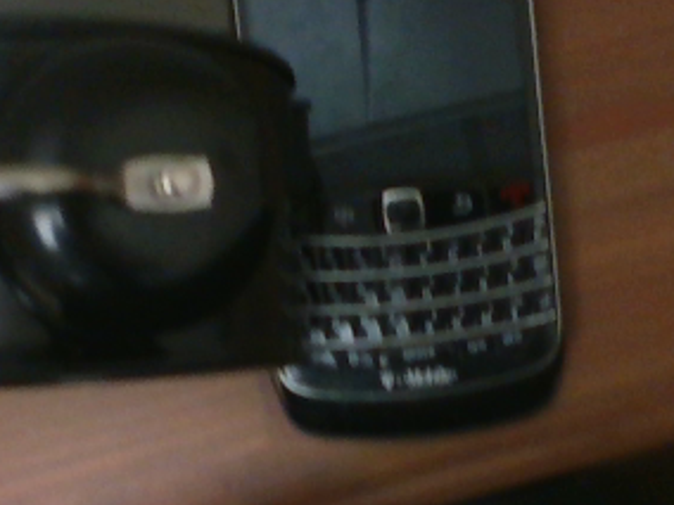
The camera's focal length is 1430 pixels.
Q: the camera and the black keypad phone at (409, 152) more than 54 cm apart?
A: no
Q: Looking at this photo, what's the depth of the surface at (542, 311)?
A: around 26.5 cm
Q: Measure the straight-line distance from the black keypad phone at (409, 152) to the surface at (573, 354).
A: around 4.9 cm
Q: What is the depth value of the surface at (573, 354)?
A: around 26.8 cm
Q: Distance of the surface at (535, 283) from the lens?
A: around 26.4 cm
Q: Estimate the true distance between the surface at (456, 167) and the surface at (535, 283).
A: around 2.6 cm
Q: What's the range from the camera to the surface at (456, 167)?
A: around 26.2 cm
